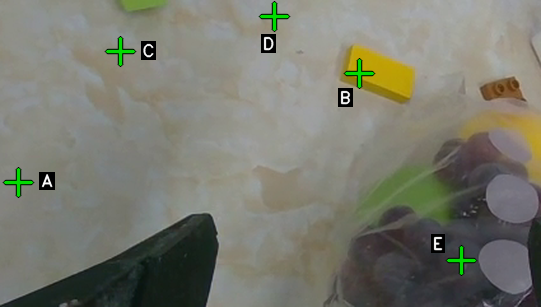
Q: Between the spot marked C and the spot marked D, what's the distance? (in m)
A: About 0.103 metres
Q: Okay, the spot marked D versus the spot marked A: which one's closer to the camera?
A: The spot marked A
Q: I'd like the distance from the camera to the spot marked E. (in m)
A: About 0.223 metres
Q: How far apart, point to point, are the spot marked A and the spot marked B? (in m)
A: About 0.212 metres
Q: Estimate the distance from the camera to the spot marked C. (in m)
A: About 0.345 metres
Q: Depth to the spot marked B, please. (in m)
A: About 0.374 metres
